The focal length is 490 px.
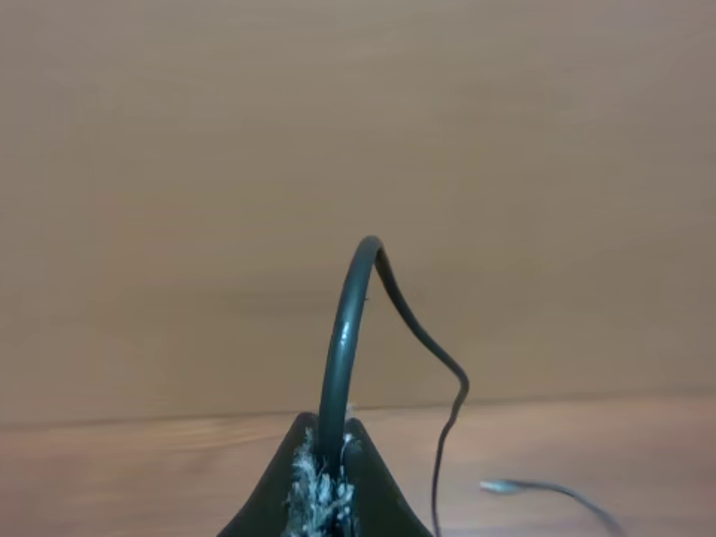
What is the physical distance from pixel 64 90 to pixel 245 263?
0.736 ft

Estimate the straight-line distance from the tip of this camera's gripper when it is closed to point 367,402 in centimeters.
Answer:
58.8

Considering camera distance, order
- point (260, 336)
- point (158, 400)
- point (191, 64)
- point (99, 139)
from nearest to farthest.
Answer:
point (191, 64), point (99, 139), point (260, 336), point (158, 400)

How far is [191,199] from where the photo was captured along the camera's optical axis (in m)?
0.462

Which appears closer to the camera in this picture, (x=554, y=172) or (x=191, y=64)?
(x=191, y=64)

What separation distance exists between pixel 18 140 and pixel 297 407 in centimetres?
44.4

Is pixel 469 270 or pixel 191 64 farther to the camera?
pixel 469 270

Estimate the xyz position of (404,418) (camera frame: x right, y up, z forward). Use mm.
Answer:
(63, -203, 658)

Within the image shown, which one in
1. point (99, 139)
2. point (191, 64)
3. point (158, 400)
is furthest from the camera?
point (158, 400)

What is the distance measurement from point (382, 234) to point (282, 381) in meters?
0.250

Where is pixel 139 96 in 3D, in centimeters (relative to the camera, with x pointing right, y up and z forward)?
(-18.6, 14.6, 40.2)

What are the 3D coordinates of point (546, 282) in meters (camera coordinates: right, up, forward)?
(0.209, -0.016, 0.547)

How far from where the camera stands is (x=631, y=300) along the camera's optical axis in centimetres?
56.8

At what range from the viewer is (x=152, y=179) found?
447mm

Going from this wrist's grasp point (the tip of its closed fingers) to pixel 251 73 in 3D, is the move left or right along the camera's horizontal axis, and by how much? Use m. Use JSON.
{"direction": "left", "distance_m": 0.084}

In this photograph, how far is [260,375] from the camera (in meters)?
0.611

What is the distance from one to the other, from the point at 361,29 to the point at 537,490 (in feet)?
1.744

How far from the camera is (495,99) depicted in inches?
16.61

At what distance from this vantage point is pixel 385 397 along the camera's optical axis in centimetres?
66.0

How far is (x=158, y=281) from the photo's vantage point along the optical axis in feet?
1.692

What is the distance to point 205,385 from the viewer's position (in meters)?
0.617

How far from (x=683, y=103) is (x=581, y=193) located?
0.109 m

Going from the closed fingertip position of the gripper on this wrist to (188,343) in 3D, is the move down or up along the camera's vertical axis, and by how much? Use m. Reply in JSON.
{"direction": "down", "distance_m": 0.057}

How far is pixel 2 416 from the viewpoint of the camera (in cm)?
63.3

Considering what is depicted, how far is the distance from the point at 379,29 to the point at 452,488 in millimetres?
500

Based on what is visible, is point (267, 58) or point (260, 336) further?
point (260, 336)

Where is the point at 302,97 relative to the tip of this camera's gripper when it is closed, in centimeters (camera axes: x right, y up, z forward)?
(-4.3, 18.0, 31.7)
